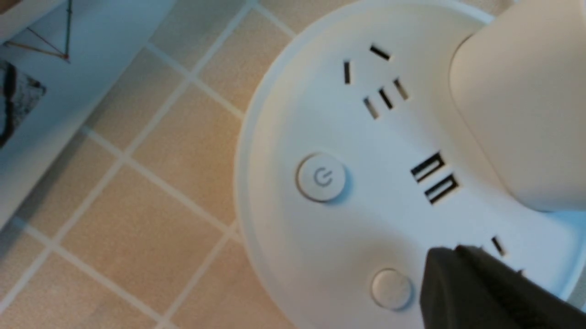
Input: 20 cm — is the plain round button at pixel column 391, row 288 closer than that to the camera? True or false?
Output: true
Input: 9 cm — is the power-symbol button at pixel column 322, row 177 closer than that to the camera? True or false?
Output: false
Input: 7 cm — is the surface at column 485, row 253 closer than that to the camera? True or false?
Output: false
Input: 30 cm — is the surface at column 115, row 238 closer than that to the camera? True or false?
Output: true
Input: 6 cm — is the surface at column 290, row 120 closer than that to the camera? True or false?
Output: false
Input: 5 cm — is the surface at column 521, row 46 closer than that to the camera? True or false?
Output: false
